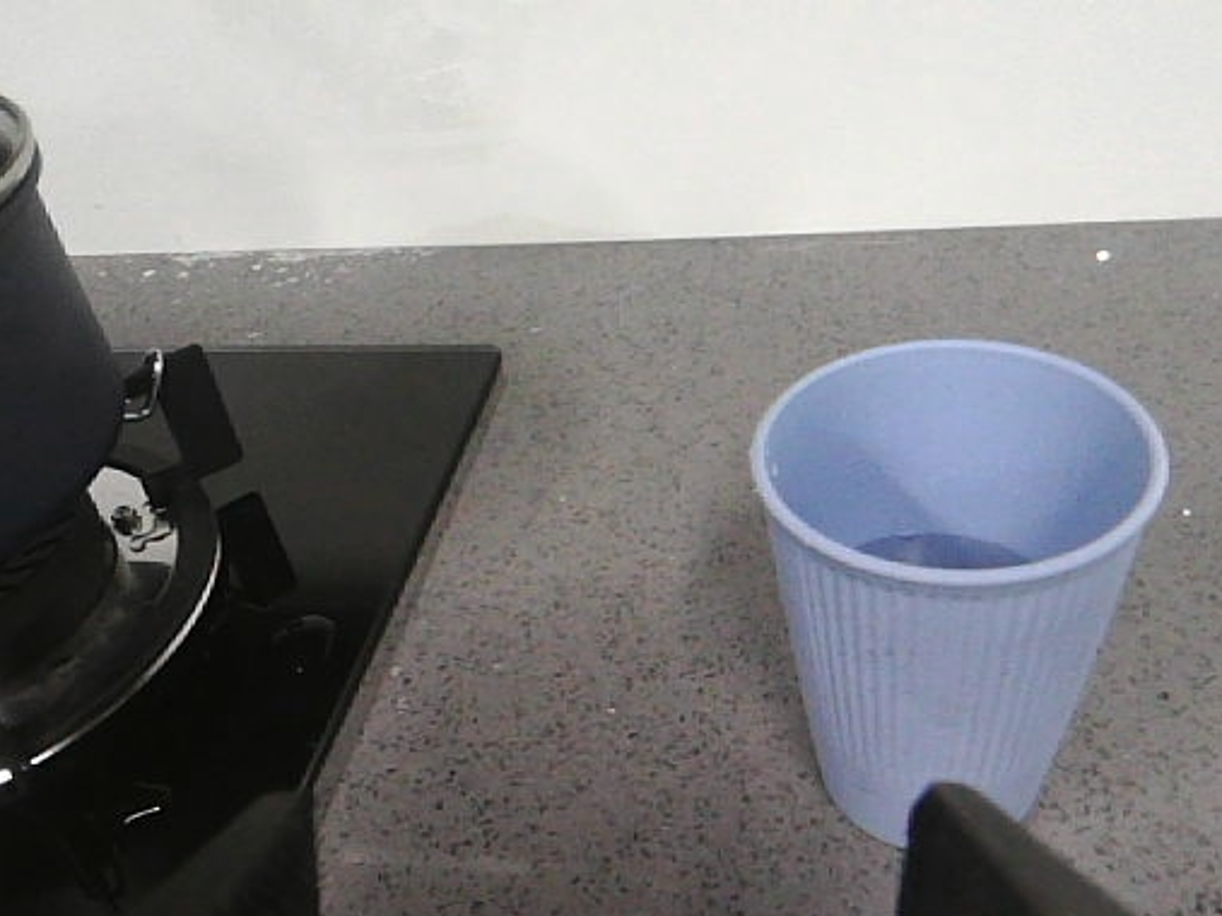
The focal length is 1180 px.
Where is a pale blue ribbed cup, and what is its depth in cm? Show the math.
Location: (960, 492)
Opposite edges: (932, 341), (1035, 799)
Size in pixels = √((1035 − 932)² + (799 − 341)²) = 469 px
Actual size ≈ 11.3 cm
Depth = focal length × actual size ÷ size in pixels = 1180 × 11.3 ÷ 469 = 28.4 cm
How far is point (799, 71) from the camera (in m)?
0.50
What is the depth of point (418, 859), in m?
0.31
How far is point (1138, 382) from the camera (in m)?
0.42
